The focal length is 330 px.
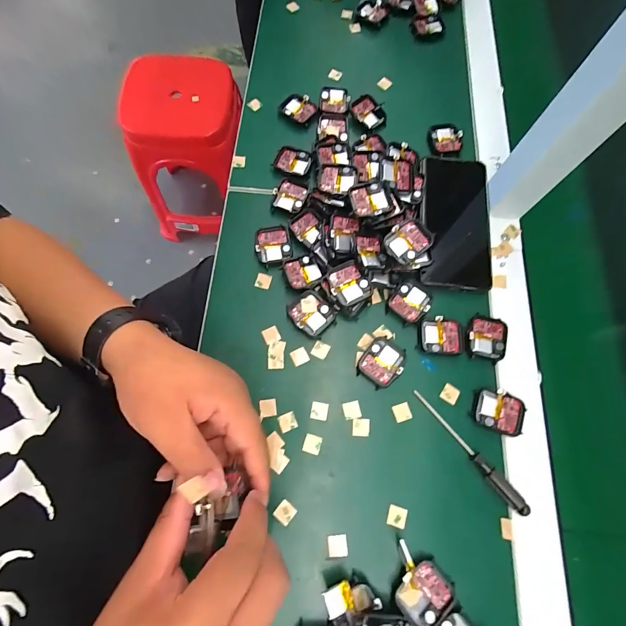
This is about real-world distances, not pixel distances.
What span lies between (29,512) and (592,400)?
89.9 centimetres

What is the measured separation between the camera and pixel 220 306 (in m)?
0.35

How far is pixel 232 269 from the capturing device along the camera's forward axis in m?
0.36

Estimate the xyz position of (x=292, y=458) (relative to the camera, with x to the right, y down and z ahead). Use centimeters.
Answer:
(-1.9, 13.3, 30.5)

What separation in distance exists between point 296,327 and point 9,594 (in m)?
0.26

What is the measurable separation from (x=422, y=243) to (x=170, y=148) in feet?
2.42

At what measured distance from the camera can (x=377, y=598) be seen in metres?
0.27

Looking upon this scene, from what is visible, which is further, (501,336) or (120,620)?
(501,336)

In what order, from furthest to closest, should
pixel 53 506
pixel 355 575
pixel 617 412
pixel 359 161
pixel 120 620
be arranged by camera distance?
pixel 617 412
pixel 359 161
pixel 355 575
pixel 53 506
pixel 120 620

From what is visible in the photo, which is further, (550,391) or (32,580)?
(550,391)

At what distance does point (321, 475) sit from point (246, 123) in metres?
0.43

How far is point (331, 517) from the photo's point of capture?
29.1 cm

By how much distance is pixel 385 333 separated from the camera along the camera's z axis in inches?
13.37

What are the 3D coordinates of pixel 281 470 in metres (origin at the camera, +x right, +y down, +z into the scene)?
(-0.028, 0.143, 0.302)

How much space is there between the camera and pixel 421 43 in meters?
0.47

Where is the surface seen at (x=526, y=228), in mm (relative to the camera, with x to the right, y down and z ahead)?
(379, -149, 592)

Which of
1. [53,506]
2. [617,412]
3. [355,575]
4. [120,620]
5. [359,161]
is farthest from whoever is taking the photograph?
[617,412]

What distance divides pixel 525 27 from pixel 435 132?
107.4 centimetres

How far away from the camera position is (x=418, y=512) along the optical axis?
293 millimetres

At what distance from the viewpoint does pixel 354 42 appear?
1.579 feet

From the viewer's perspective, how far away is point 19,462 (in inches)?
7.90

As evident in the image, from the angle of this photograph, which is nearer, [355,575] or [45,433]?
[45,433]

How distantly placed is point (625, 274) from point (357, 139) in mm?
554
